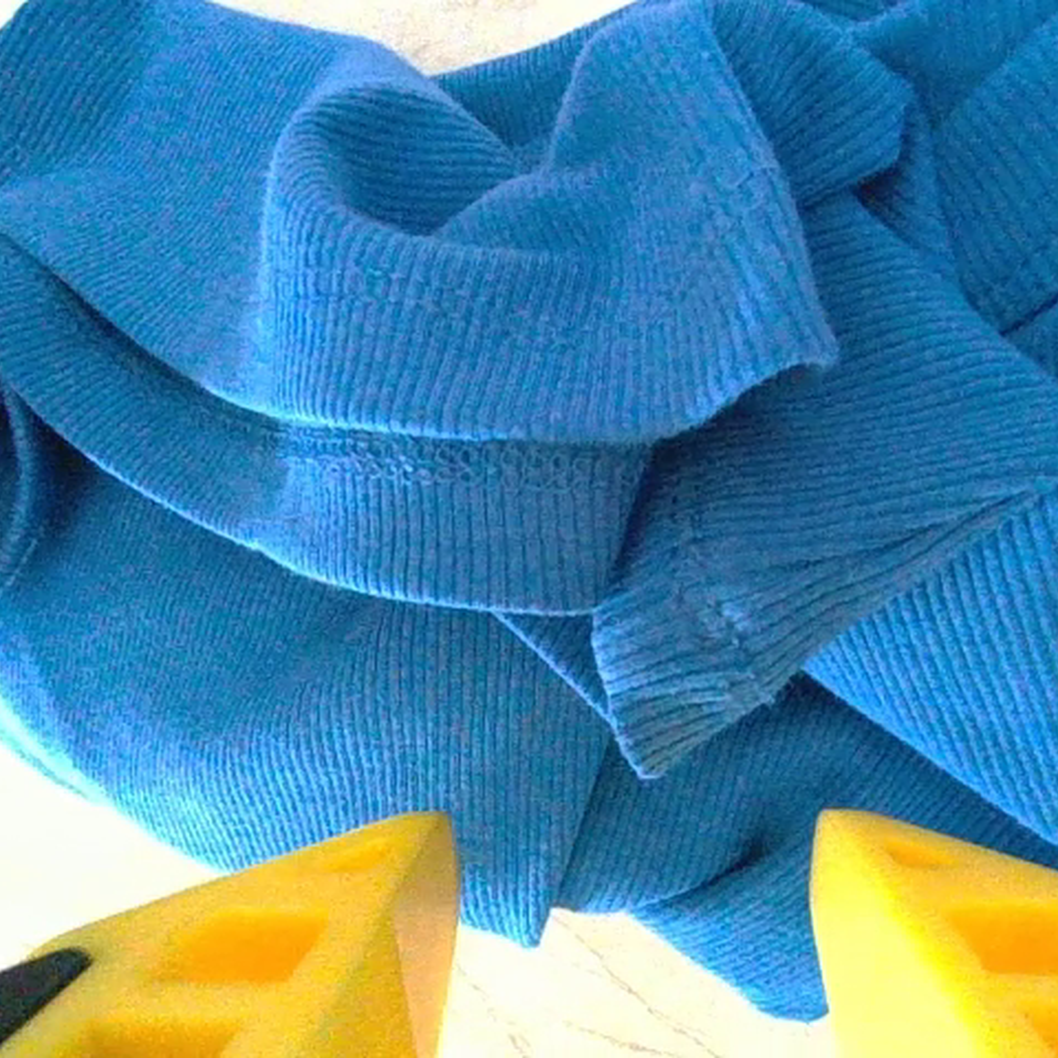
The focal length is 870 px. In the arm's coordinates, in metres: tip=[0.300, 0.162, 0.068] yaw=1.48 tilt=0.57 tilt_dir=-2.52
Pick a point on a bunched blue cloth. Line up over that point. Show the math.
Bunched blue cloth: at (472, 397)
Going straight down, the gripper lands at: (720, 770)
Gap right in the image ≈ -0.013 m
Gap up in the image ≈ 0.049 m
Image right, in the arm's axes = (cos(yaw), sin(yaw)) = (cos(1.48), sin(1.48)) = (0.091, 0.996)
Image up, in the arm's axes = (-sin(yaw), cos(yaw)) = (-0.996, 0.091)
Move = gap right × image right + gap up × image up = -0.013 × (0.091, 0.996) + 0.049 × (-0.996, 0.091) = (-0.050, -0.008) m
Target = tip + move = (0.300, 0.162) + (-0.050, -0.008) = (0.250, 0.154) m
Distance to move = √((-0.050)² + (-0.008)²) = 0.051 m
Lined up to begin with (within 0.02 m)? 0.051 ≥ 0.02, so no
